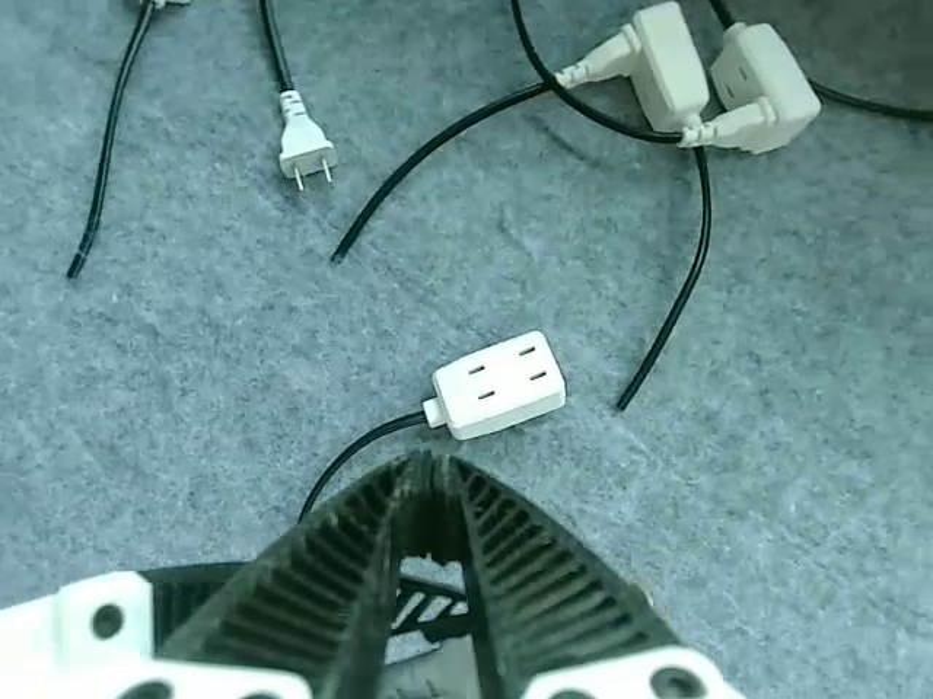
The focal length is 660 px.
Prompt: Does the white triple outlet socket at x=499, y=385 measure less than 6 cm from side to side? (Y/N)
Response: Y

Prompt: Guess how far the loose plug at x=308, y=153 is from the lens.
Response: 27.9 cm

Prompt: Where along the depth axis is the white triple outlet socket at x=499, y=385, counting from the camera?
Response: 25.4 cm

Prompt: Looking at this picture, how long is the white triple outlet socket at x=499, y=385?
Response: 5.5 cm

